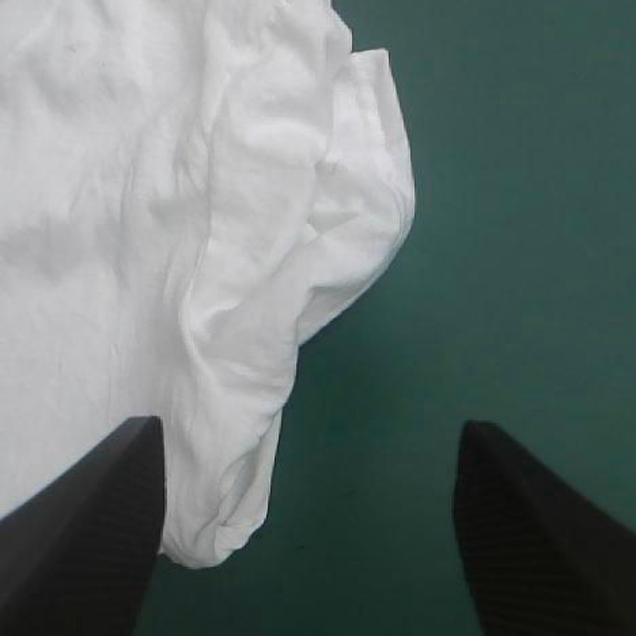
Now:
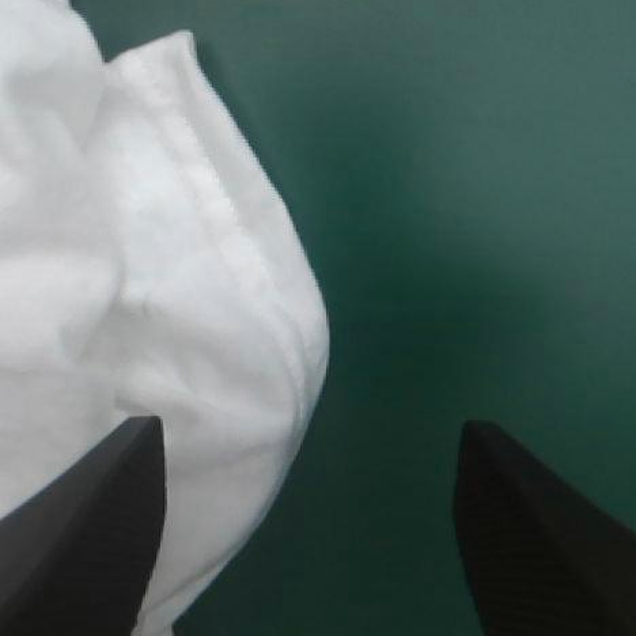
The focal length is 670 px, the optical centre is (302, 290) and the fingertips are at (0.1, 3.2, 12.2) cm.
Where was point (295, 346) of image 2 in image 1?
[403, 202]
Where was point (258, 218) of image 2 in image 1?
[394, 144]
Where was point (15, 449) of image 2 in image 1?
[264, 208]
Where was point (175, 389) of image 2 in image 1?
[339, 210]
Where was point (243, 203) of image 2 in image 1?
[389, 135]
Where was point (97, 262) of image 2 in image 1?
[321, 136]
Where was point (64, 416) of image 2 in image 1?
[299, 194]
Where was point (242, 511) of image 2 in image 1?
[368, 265]
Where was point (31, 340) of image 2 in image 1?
[293, 153]
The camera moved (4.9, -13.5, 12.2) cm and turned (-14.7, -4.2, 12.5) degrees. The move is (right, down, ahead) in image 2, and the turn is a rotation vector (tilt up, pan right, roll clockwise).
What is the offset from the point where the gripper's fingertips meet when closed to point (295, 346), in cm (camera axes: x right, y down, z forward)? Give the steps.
Match in image 1: (403, 202)
Lens distortion: small
Corrected for the turn = (403, 202) rotated by (14.7, 4.2, -12.5) degrees = (420, -12)
Disparity in y = -12 - 346 = -358 px
Pixels from centre = -12 - 290 = -302 px
Depth = (focal length * move down - pixels from centre * move ahead) / disparity = (670 * (-13.5) - (-302) * 12.2) / (-358) = (-9045 - (-3684.4)) / (-358) = -5360.6 / (-358) = 15.0 cm
Right of the camera = (x - centre x) * depth / focal length = (295 - 302) * 15.0 / 670 = -0.2 cm
Down from the camera = (y - centre y) * depth / focal length = (346 - 290) * 15.0 / 670 = 1.3 cm
Offset = (right, down, depth) - fingertips = (-0.2, 1.3, 15.0) - (0.1, 3.2, 12.2) = (-0.3, -1.9, 2.8) cm
Would the fingertips close on that exact spot? no
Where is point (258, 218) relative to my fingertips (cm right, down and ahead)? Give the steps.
Match in image 1: (394, 144)
Lens distortion: small
Corrected for the turn = (394, 144) rotated by (14.7, 4.2, -12.5) degrees = (398, -78)
Disparity in y = -78 - 218 = -296 px
Pixels from centre = -78 - 290 = -368 px
Depth = (focal length * move down - pixels from centre * move ahead) / disparity = (670 * (-13.5) - (-368) * 12.2) / (-296) = (-9045 - (-4489.6)) / (-296) = -4555.4 / (-296) = 15.4 cm
Right of the camera = (x - centre x) * depth / focal length = (258 - 302) * 15.4 / 670 = -1.0 cm
Down from the camera = (y - centre y) * depth / focal length = (218 - 290) * 15.4 / 670 = -1.7 cm
Offset = (right, down, depth) - fingertips = (-1.0, -1.7, 15.4) - (0.1, 3.2, 12.2) = (-1.1, -4.9, 3.2) cm
Would the fingertips close on that exact spot? no
